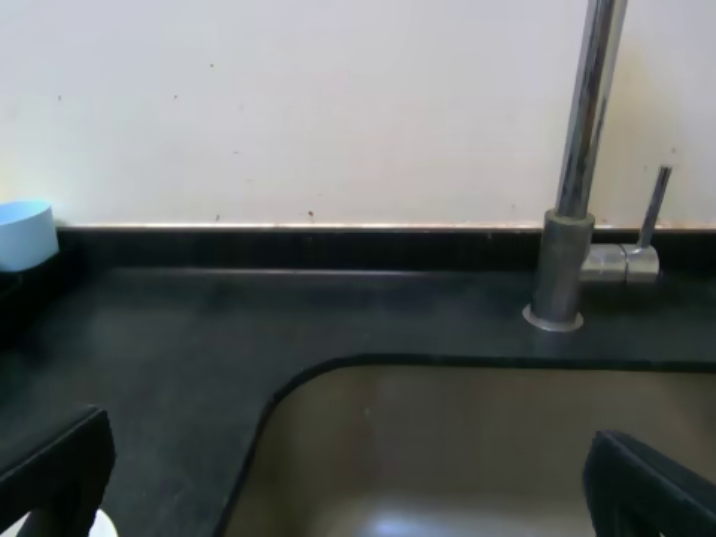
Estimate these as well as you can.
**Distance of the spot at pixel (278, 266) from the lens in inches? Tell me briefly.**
18.1 inches, roughly.

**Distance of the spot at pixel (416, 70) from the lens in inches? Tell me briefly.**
16.0 inches, roughly.

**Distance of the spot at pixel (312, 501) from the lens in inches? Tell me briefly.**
11.1 inches, roughly.

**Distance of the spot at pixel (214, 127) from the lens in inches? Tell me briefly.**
17.2 inches, roughly.

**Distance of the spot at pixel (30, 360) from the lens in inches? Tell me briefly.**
13.5 inches, roughly.

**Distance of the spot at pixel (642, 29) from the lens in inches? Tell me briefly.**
14.9 inches, roughly.

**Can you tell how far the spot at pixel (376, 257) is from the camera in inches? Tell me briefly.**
The spot at pixel (376, 257) sits about 17.6 inches away.

